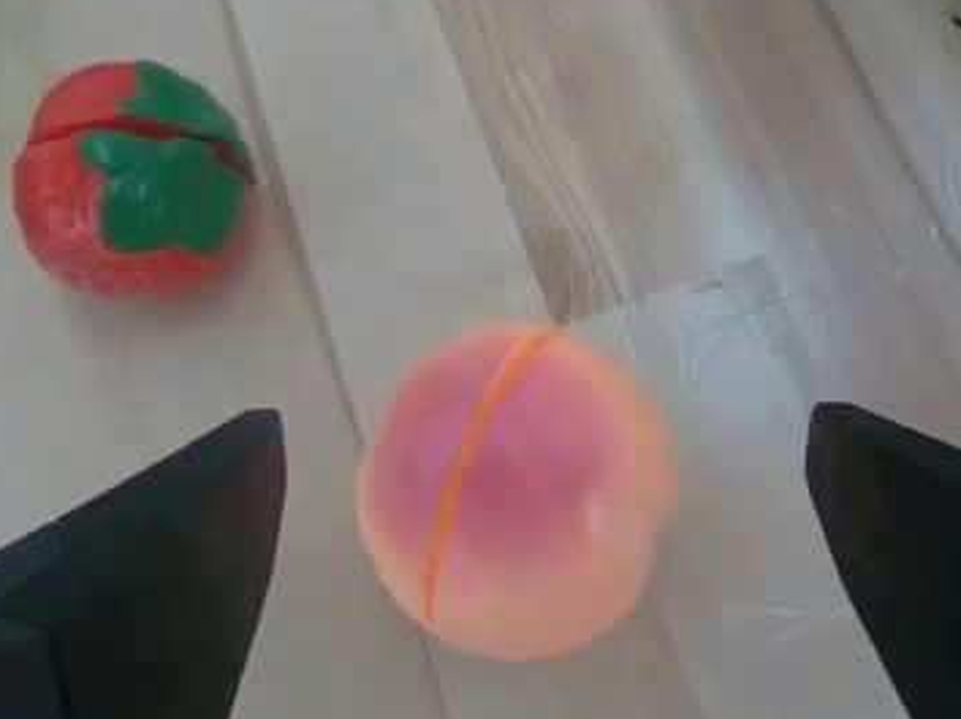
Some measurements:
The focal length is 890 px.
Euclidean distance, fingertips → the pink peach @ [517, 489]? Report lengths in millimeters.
20 mm away.

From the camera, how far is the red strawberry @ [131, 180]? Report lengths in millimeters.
Estimated at 154 mm.

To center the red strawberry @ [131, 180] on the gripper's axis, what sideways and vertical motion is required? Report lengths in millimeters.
Slide 69 mm left and 19 mm up.

